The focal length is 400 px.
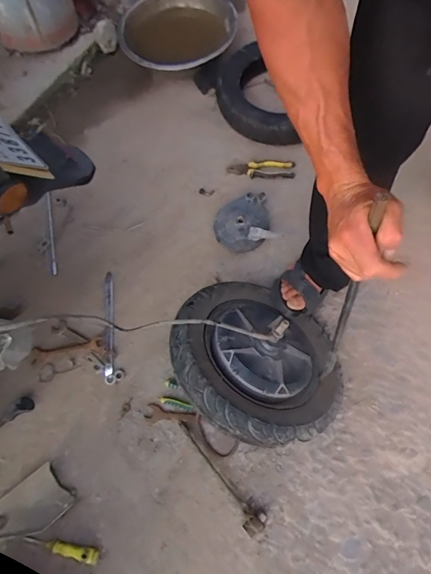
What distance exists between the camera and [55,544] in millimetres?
859

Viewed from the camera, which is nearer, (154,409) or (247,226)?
(154,409)

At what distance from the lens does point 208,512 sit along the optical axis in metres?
0.886

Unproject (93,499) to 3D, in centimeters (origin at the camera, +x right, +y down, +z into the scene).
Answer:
(-27.6, 48.4, 90.1)

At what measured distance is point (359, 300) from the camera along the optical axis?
1.016 meters

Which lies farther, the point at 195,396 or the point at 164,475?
the point at 164,475

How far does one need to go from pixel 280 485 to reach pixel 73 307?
0.671m

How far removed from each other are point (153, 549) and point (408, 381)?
0.687 m

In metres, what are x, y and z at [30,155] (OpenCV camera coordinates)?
(-0.302, -0.214, 0.647)

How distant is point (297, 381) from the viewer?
0.808 meters

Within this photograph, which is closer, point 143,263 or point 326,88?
point 326,88

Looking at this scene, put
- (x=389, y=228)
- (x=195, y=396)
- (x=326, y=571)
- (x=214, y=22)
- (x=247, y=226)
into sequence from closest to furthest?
(x=389, y=228)
(x=195, y=396)
(x=326, y=571)
(x=247, y=226)
(x=214, y=22)

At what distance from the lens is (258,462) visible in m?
0.910

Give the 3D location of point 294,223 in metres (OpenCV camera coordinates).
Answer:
(0.218, -0.175, 1.089)

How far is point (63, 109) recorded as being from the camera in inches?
54.66

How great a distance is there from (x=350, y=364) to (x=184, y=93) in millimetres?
1000

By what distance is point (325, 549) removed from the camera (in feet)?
2.760

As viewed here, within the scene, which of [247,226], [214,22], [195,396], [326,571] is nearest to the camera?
[195,396]

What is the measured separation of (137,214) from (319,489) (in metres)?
0.864

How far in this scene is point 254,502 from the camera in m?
0.878

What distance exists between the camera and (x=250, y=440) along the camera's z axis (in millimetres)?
708

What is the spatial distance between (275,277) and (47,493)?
2.464 ft

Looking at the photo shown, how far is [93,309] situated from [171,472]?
17.87 inches
